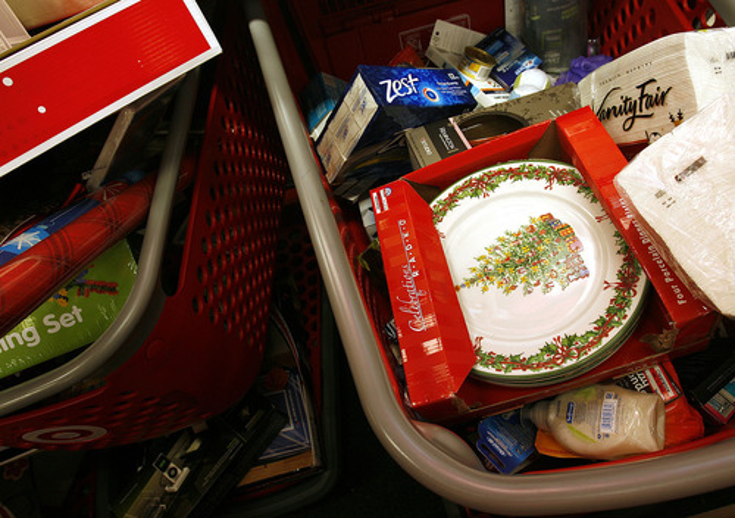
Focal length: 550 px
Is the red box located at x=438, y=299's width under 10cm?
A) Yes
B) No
B)
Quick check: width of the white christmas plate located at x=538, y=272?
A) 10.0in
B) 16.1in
A)
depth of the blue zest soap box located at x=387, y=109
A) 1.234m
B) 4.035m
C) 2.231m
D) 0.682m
D)
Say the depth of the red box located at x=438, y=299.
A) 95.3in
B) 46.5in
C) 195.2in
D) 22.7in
D)
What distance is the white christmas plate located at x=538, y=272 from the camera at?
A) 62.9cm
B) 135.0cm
A)
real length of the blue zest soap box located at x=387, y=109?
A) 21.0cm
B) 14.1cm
A)
